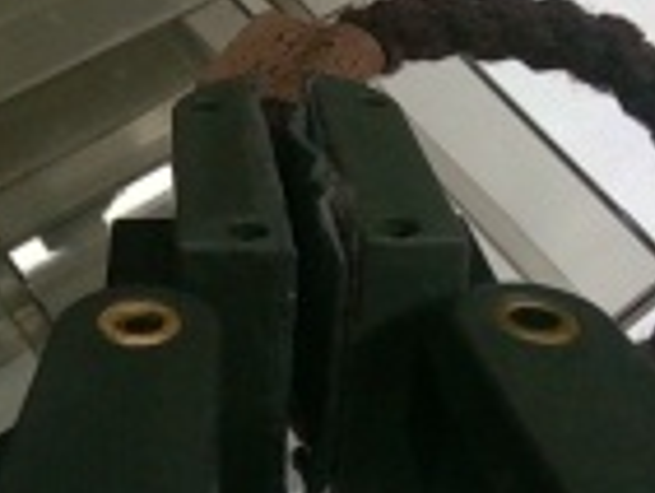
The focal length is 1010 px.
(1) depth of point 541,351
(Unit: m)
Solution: 0.074 m
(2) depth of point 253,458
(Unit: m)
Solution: 0.082 m
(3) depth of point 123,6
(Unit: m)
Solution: 0.126 m
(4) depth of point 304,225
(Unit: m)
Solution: 0.089 m
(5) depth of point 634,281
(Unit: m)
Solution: 0.146 m
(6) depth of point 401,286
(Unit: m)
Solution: 0.081 m
